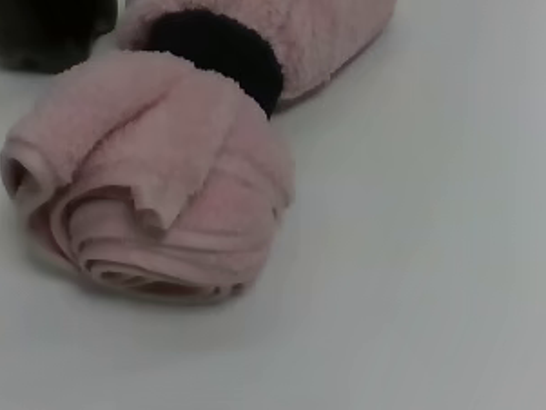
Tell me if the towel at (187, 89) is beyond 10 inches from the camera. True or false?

true

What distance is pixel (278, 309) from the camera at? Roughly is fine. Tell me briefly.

Depth: 15 inches.

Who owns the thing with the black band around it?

Can't tell from the photo.

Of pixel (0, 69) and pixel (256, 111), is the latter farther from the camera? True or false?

false

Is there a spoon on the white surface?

No, there isn't a spoon.

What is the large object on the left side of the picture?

A rolled-up pink towel

